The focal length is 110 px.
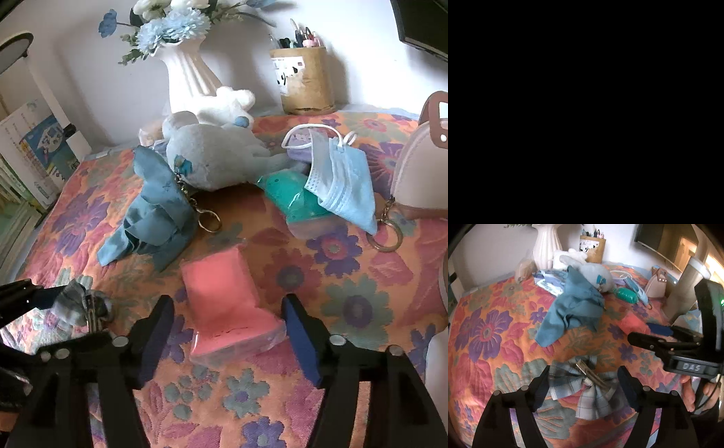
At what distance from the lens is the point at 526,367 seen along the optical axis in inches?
4.61

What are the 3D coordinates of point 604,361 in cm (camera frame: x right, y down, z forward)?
(2.7, 2.9, 13.7)

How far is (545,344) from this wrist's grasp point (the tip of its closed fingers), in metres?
0.060

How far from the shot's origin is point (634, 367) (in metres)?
0.137

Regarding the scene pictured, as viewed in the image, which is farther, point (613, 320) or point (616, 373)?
point (613, 320)

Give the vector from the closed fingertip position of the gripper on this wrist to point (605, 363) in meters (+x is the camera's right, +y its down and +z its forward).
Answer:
(0.028, -0.003, 0.006)

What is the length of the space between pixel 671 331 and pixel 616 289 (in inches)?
5.34

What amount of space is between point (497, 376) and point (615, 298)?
0.262m

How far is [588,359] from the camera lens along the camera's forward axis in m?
0.125

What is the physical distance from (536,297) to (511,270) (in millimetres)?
255

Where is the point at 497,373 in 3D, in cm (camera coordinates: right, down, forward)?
(-12.0, 4.6, 10.3)

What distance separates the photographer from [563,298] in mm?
153

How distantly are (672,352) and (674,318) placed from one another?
0.679ft

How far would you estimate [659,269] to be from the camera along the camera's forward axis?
18.3 centimetres

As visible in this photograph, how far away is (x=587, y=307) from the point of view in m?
0.149

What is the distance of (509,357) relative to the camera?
0.119 meters

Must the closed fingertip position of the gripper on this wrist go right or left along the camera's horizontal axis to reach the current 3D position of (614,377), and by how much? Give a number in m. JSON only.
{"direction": "right", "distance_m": 0.038}

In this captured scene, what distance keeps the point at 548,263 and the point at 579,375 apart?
0.929 feet

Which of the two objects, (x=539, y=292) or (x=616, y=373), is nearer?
(x=616, y=373)

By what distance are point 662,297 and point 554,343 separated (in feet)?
1.137

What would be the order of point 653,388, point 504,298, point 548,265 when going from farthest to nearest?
point 548,265, point 504,298, point 653,388

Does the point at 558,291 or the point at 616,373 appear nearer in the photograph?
the point at 616,373

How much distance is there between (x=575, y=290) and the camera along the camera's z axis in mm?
148

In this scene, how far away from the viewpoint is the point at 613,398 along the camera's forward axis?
0.111 metres

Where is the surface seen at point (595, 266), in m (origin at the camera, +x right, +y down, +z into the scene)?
(0.018, -0.117, 0.142)

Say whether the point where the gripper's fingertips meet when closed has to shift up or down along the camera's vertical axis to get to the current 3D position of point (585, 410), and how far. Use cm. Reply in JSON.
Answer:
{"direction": "down", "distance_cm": 4.2}

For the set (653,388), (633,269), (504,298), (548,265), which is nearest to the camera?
(653,388)
